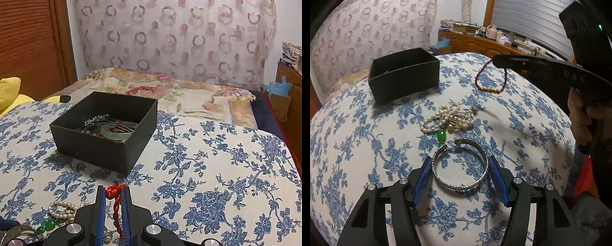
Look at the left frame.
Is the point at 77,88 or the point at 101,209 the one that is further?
the point at 77,88

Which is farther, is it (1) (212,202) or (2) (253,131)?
(2) (253,131)

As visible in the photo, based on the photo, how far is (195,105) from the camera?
1.114m

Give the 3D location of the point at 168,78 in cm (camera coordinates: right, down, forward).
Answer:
(14.7, -35.3, 147.1)

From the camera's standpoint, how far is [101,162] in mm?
250

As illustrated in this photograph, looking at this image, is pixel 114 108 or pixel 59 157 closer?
pixel 59 157

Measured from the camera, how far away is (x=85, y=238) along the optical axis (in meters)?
0.067

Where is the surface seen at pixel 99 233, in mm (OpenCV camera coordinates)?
(-21, 48, 70)

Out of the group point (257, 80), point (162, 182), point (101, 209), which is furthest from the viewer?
point (257, 80)

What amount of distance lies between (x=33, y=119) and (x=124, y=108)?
8.91 inches

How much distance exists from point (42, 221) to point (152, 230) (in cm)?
17.7

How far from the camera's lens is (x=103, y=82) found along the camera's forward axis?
52.79 inches

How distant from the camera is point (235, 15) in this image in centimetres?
163.5

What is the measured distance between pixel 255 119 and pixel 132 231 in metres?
1.123

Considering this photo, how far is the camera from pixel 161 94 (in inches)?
47.94

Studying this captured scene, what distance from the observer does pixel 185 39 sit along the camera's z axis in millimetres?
1922

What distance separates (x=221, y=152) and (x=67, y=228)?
272mm

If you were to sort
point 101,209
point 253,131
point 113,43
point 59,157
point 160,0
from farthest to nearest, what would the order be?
1. point 113,43
2. point 160,0
3. point 253,131
4. point 59,157
5. point 101,209

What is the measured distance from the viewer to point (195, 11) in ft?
5.696

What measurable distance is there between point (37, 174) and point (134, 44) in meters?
2.080

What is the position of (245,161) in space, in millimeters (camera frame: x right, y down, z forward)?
(155, 55, 275)

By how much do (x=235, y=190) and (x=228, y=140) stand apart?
11.3cm

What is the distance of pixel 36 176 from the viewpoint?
23.6 centimetres
